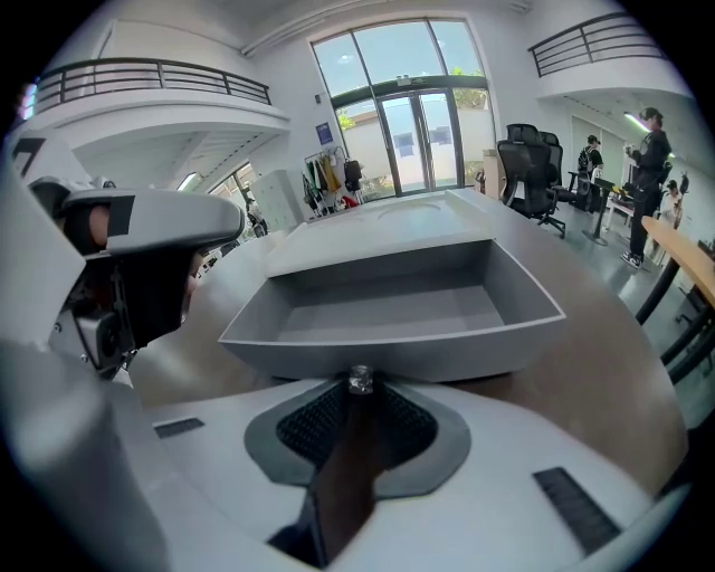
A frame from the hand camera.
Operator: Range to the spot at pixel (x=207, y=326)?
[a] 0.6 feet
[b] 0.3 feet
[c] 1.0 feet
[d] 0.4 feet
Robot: c
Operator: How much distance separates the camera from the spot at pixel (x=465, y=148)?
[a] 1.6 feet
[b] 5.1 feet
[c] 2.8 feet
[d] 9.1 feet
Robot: d
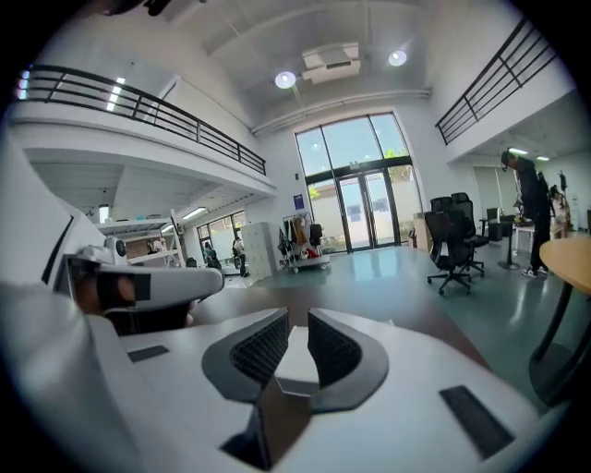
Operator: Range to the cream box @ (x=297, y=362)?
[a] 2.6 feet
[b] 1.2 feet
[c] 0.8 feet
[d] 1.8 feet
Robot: c
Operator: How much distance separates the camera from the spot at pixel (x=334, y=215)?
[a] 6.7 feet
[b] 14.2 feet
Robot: b
